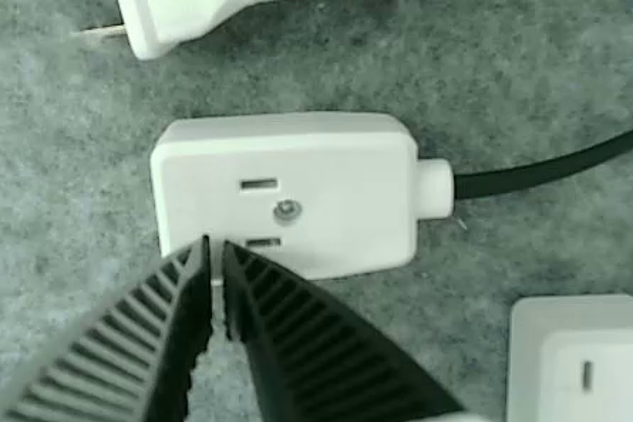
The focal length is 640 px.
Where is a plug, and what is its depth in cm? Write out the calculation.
Location: (323, 191)
Edges: (154, 195), (453, 195)
Size in the image = 453 − 154 = 299 px
Real size ≈ 5.7 cm
Distance = focal length × real size ÷ size in the image = 640 × 5.7 ÷ 299 = 12.2 cm
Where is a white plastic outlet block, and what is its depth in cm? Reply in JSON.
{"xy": [595, 361], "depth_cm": 13.0}
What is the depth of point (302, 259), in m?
0.122
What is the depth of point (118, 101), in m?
0.133
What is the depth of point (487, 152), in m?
0.139
